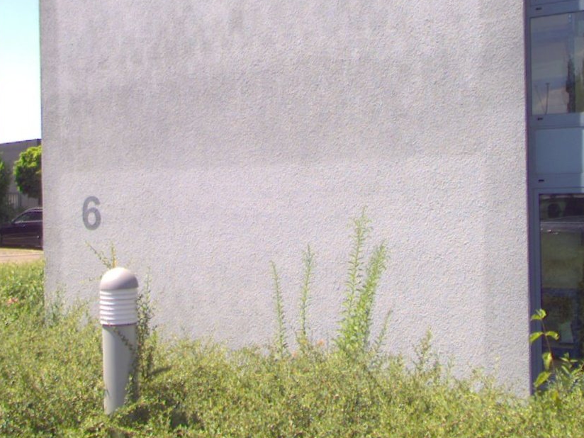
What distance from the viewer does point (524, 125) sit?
6.34 metres

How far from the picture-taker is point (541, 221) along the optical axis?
6.47m

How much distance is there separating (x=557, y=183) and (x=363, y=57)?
6.85ft

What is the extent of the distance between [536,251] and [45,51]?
6135 millimetres

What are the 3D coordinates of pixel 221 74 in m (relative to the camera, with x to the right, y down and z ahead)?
(-0.78, -1.52, 7.53)

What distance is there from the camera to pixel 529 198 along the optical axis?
6.38 meters

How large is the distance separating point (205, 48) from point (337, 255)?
2636mm

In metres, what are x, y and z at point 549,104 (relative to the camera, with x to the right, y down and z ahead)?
(2.47, -1.07, 6.98)

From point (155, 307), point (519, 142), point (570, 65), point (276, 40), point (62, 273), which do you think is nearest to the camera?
point (519, 142)

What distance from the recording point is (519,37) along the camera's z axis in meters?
6.30

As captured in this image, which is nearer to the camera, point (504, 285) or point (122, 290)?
point (504, 285)

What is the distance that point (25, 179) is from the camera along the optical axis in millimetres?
35656

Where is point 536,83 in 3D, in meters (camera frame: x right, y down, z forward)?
(2.21, -1.19, 6.57)

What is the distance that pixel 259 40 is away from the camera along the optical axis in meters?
7.32

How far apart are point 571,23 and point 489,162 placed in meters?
1.71

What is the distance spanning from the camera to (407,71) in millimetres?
6709

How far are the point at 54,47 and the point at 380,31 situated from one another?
4226mm

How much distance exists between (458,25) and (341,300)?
9.06 ft

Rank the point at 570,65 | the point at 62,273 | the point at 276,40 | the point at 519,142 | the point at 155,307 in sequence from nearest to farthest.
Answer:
the point at 519,142, the point at 570,65, the point at 276,40, the point at 155,307, the point at 62,273

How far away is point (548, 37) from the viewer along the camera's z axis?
678cm

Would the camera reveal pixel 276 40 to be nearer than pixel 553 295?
No

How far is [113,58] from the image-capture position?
813cm

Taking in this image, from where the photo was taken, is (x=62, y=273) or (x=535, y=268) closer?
(x=535, y=268)
